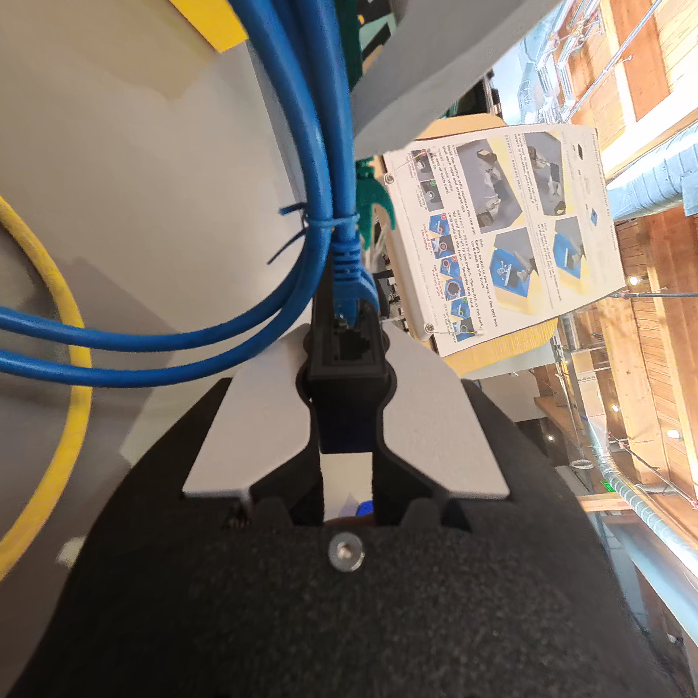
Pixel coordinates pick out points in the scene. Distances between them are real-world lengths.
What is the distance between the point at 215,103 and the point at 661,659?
789.4 centimetres

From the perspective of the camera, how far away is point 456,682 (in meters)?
0.037

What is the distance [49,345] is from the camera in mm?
116

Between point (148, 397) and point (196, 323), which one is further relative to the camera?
point (196, 323)

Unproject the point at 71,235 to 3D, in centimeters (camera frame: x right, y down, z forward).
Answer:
(-12.7, -5.2, 13.4)

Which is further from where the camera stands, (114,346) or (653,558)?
(653,558)

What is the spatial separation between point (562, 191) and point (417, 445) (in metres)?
0.565

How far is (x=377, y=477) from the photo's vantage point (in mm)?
78

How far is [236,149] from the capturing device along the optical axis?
0.300 m

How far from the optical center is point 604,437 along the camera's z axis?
4783 millimetres

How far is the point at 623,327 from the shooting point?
4353 mm

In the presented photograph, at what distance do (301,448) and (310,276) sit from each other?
0.048 m

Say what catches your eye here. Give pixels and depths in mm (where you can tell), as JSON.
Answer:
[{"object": "green plug", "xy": [368, 204], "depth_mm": 91}, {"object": "blue cord", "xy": [345, 264]}, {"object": "switch", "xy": [345, 378], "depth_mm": 85}, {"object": "wooden board", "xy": [509, 233], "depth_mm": 418}]

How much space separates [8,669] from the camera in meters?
0.086

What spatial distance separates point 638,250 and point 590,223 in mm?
4960

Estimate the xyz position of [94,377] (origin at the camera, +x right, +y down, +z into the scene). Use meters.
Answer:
(-0.079, 0.009, 0.091)

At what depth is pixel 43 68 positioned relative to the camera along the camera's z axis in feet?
0.463

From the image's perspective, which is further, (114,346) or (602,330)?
(602,330)
